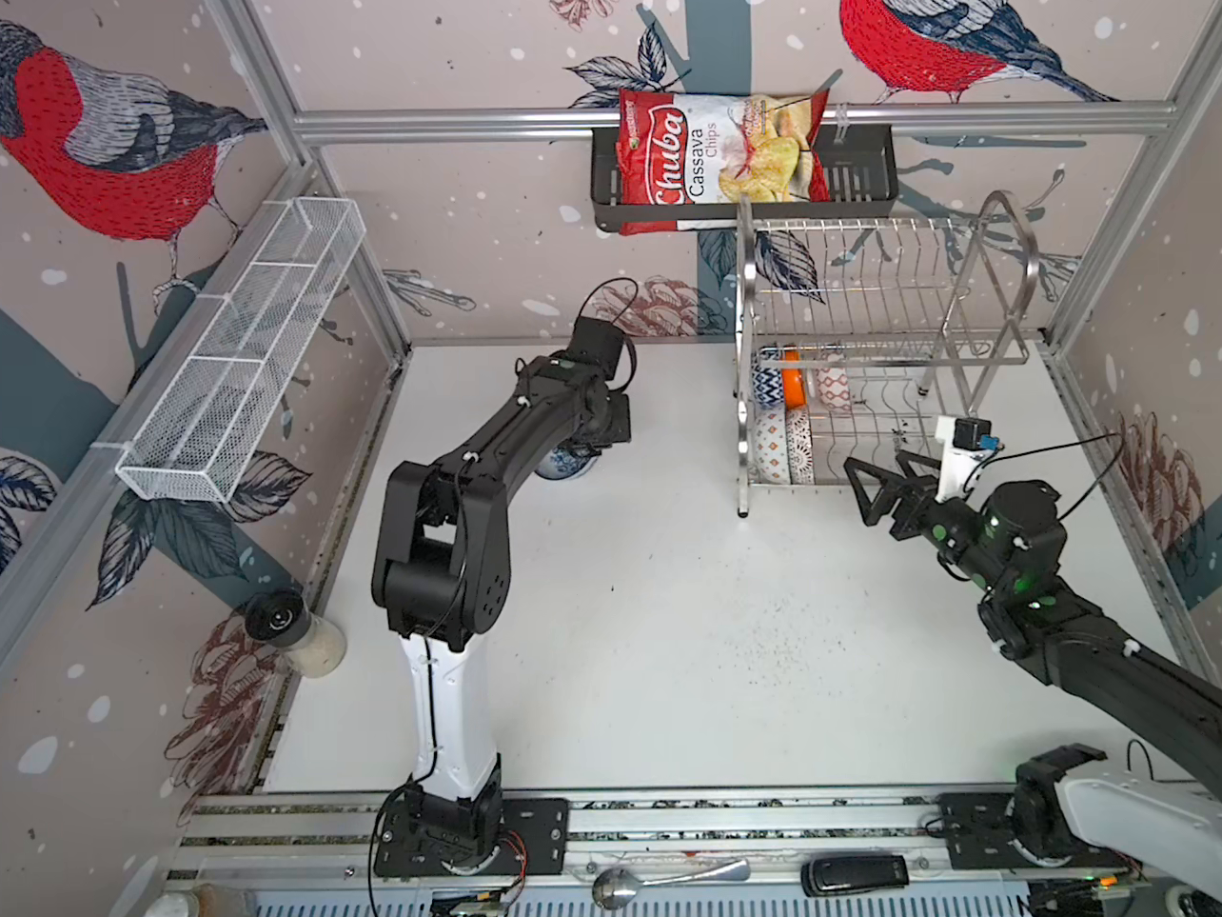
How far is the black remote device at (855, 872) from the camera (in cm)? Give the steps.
Endpoints: (801, 878), (909, 866)
Physical span ≈ 11.3 cm
Span in the image = sqrt((909 - 801)^2 + (878 - 866)^2) = 109 px
Focal length ≈ 690 px
Distance = focal length * physical span / span in the image = 690 * 11.3 / 109 = 71.5 cm
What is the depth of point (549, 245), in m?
1.155
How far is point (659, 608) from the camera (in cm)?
91.5
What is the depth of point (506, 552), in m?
0.574
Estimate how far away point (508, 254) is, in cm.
117.4
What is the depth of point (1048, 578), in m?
0.660
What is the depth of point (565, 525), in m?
1.006
